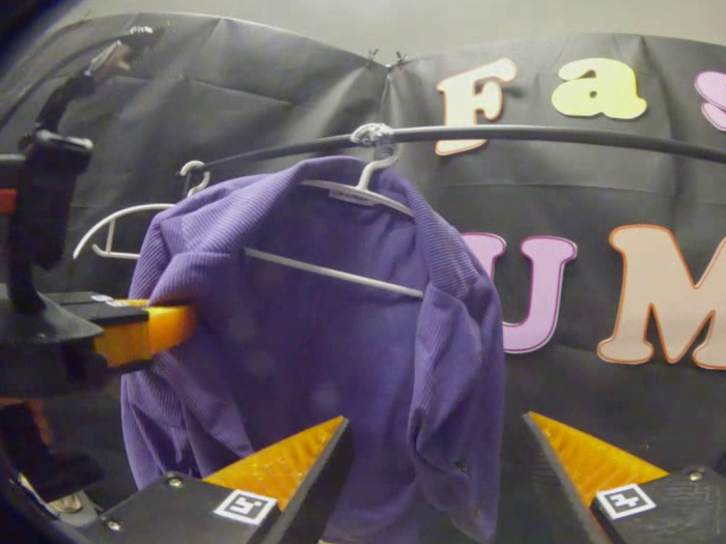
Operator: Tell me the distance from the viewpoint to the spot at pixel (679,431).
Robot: Depth: 35.3 centimetres.
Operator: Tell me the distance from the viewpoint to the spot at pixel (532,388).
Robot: Depth: 62.1 centimetres.
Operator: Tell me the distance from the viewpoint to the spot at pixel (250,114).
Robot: Depth: 84.8 centimetres.
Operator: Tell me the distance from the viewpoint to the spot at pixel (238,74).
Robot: Depth: 79.2 centimetres.
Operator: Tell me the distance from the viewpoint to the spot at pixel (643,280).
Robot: Depth: 44.8 centimetres.
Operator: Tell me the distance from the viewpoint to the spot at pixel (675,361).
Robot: Depth: 39.4 centimetres.
